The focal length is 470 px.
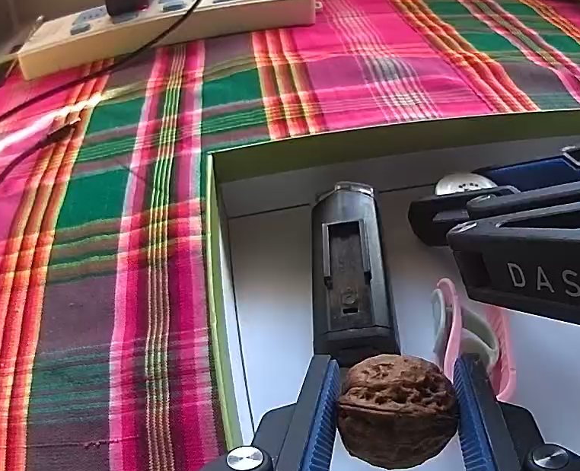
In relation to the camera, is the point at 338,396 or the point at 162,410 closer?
the point at 338,396

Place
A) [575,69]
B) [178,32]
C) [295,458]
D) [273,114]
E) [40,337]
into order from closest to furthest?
[295,458]
[40,337]
[273,114]
[575,69]
[178,32]

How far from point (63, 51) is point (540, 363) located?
38.3cm

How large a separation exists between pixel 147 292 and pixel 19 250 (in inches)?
3.19

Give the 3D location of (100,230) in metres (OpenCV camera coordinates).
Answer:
(-0.087, -0.003, 0.202)

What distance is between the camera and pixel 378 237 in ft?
0.511

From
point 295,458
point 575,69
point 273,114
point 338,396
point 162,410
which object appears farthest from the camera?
point 575,69

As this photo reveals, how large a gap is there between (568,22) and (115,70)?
1.290ft

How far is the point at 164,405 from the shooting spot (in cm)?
14.5

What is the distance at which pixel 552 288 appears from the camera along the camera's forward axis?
0.077 metres

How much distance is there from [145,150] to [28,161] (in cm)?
8.1

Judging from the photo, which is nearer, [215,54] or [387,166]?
[387,166]

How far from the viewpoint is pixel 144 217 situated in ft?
0.672

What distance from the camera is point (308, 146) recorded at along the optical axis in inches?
6.97

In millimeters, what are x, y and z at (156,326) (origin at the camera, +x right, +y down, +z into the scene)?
(-50, 33, 167)

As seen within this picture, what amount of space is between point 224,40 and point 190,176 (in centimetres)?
16.0

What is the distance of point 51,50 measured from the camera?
32.6 cm

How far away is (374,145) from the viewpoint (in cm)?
18.0

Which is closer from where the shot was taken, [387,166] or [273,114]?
[387,166]

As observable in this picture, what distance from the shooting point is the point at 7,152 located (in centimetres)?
26.1

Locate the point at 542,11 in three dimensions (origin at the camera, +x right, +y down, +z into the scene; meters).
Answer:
(0.230, -0.221, 0.366)

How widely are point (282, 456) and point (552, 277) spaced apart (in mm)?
60

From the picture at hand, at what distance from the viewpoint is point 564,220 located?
83 millimetres
